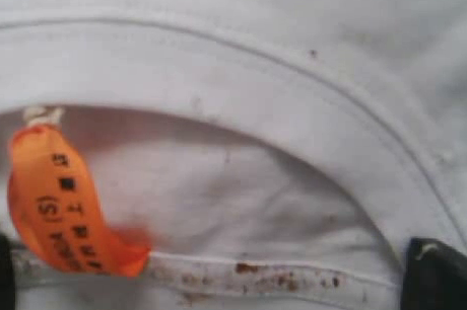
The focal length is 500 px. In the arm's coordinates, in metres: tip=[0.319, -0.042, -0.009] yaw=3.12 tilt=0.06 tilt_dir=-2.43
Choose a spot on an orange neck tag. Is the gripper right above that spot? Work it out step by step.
Orange neck tag: at (56, 204)
Where the gripper would land: (213, 273)
Offset right in the image ≈ -0.031 m
Offset up in the image ≈ 0.027 m
Image right, in the arm's axes = (cos(yaw), sin(yaw)) = (cos(3.12), sin(3.12)) = (-1.000, 0.022)
Image up, in the arm's axes = (-sin(yaw), cos(yaw)) = (-0.022, -1.000)
Move = offset right × image right + offset up × image up = -0.031 × (-1.000, 0.022) + 0.027 × (-0.022, -1.000) = (0.030, -0.028) m
New position = tip + move = (0.319, -0.042) + (0.030, -0.028) = (0.349, -0.070) m
Length of the move = √(0.030² + (-0.028)²) = 0.041 m
Lined up (within 0.02 m)? 0.041 ≥ 0.02, so no
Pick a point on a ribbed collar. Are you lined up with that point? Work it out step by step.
Ribbed collar: at (218, 73)
Where the gripper would land: (213, 273)
Offset right in the image ≈ 0.001 m
Offset up in the image ≈ 0.048 m
Image right, in the arm's axes = (cos(yaw), sin(yaw)) = (cos(3.12), sin(3.12)) = (-1.000, 0.022)
Image up, in the arm's axes = (-sin(yaw), cos(yaw)) = (-0.022, -1.000)
Move = offset right × image right + offset up × image up = 0.001 × (-1.000, 0.022) + 0.048 × (-0.022, -1.000) = (-0.002, -0.048) m
New position = tip + move = (0.319, -0.042) + (-0.002, -0.048) = (0.317, -0.090) m
Length of the move = √((-0.002)² + (-0.048)²) = 0.048 m
Lined up (within 0.02 m)? 0.048 ≥ 0.02, so no
